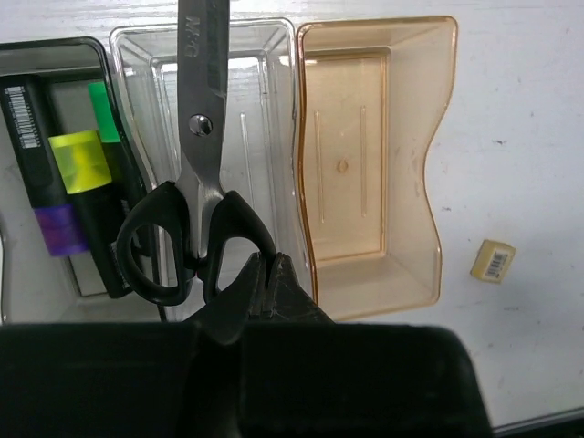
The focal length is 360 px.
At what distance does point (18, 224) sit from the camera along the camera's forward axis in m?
0.23

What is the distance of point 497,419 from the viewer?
1.198 ft

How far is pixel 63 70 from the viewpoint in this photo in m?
0.20

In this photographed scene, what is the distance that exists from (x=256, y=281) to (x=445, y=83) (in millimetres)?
212

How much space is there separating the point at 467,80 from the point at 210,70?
21.7cm

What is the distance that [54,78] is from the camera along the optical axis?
20.4 cm

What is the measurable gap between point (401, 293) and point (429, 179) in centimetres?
9.5

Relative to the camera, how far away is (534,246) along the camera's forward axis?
30.2 centimetres

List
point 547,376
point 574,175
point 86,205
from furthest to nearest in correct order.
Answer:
point 547,376 → point 574,175 → point 86,205

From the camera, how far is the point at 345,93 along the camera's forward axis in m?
0.24

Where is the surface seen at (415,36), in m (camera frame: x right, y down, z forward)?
(0.085, -0.121, 0.231)

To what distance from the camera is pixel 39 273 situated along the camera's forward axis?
239 millimetres

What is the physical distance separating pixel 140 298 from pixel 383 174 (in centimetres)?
19.6

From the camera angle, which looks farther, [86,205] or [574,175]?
[574,175]

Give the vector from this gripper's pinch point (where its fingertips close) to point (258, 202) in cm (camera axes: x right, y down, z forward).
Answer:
(-1.3, -3.1, 10.0)

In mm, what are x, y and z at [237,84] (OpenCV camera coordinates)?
(-30, -86, 223)

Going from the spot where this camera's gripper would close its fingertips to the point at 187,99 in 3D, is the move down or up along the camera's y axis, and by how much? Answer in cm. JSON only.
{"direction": "up", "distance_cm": 5.3}

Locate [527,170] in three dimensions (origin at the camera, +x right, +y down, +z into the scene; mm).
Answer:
(190, -41, 278)

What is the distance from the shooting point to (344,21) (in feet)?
0.54

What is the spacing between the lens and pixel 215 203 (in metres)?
0.13

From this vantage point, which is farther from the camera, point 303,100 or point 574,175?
point 574,175

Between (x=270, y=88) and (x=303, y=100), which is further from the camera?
(x=270, y=88)

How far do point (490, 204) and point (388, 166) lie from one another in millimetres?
96

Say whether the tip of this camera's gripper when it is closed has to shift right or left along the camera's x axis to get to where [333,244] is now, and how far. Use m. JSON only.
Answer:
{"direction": "right", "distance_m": 0.042}

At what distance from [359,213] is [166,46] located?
16.7 centimetres

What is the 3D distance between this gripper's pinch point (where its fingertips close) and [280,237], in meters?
0.11

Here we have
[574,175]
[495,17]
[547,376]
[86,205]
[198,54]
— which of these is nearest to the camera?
[198,54]
